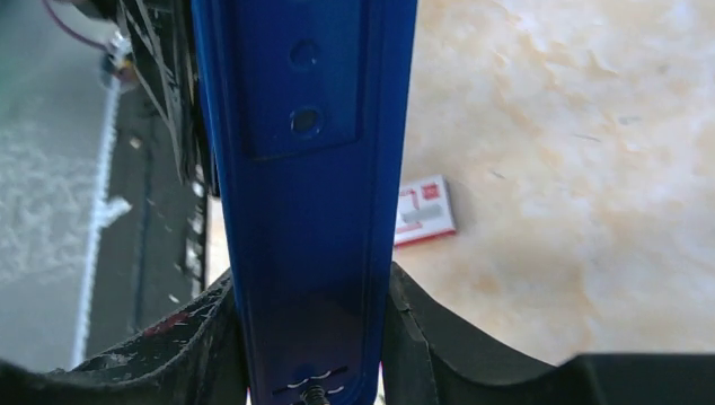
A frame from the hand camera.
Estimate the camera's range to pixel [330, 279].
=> ~11.6 centimetres
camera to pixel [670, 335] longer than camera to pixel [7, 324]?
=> No
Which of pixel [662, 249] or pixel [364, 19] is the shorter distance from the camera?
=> Pixel [364, 19]
